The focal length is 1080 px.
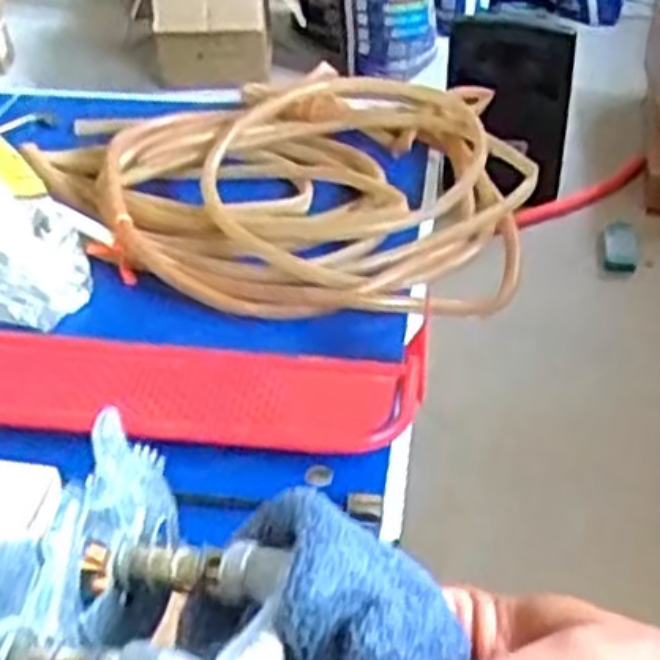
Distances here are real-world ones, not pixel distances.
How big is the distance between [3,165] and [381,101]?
649mm

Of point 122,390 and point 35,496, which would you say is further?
point 122,390

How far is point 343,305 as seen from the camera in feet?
4.514

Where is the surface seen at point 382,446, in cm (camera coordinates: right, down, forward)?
(5.5, 12.1, 111.7)

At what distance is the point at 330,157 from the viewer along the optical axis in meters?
1.758

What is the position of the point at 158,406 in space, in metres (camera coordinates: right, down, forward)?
(-0.179, 0.081, 1.151)

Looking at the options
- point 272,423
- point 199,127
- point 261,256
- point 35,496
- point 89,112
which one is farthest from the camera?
point 89,112

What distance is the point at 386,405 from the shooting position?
117.4 centimetres

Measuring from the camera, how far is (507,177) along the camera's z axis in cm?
168.2

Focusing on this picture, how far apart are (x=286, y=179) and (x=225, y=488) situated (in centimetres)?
74.7

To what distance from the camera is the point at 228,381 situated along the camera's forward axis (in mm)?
1168

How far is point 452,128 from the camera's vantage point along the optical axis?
69.18 inches

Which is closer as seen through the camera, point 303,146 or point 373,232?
point 373,232

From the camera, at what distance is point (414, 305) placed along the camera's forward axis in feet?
4.532

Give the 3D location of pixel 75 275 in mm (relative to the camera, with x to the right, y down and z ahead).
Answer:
(-342, -73, 1483)

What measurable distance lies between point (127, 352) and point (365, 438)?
0.956ft

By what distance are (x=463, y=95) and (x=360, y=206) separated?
1.132ft

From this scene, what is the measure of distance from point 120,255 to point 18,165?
0.205 metres

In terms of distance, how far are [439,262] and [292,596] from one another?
4.341ft

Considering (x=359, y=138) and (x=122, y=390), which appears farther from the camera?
(x=359, y=138)

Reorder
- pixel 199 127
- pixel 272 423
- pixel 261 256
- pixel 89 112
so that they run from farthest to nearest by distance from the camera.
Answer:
pixel 89 112 → pixel 199 127 → pixel 261 256 → pixel 272 423

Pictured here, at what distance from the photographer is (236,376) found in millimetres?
1171

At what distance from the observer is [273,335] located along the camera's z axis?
138.7 centimetres
